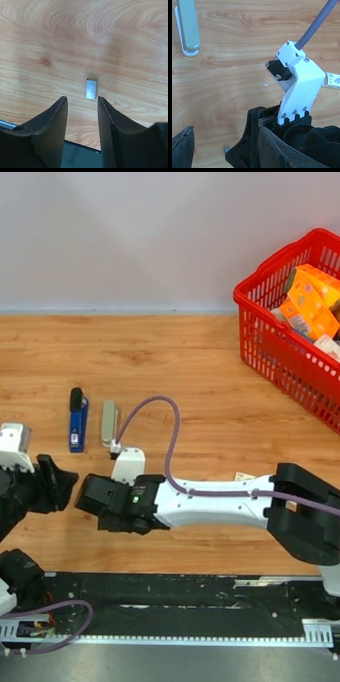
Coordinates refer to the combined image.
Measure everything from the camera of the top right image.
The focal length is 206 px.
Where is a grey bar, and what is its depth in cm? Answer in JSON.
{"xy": [188, 21], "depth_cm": 35.0}
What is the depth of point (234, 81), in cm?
40.0
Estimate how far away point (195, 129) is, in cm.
35.4
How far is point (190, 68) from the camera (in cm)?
37.9
